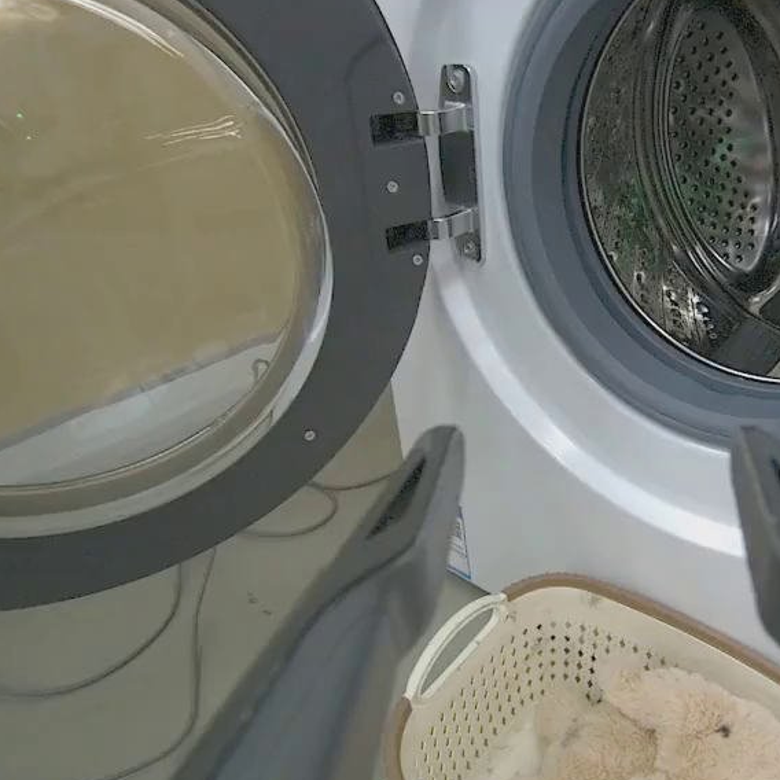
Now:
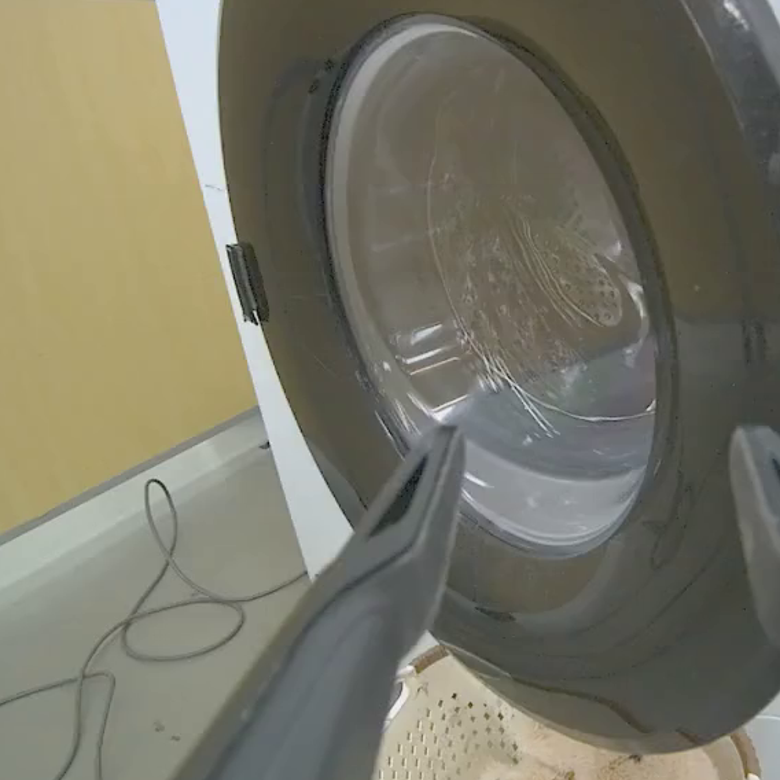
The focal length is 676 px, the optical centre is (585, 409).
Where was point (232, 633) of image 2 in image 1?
[325, 520]
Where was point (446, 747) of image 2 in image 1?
[524, 673]
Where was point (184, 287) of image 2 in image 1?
hidden
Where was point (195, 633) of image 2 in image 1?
[292, 514]
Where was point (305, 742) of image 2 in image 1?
on the gripper
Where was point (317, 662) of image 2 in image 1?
on the gripper
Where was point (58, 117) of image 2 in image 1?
out of view
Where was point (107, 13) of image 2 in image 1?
out of view
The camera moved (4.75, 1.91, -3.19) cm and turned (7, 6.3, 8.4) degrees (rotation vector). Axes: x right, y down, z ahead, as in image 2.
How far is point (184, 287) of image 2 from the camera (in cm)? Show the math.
In image 1: hidden, so can't triangulate
Estimated depth ~ 111.4 cm
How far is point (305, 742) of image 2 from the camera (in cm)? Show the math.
In image 1: it moves with the camera, so can't triangulate
Estimated depth ~ 6.1 cm
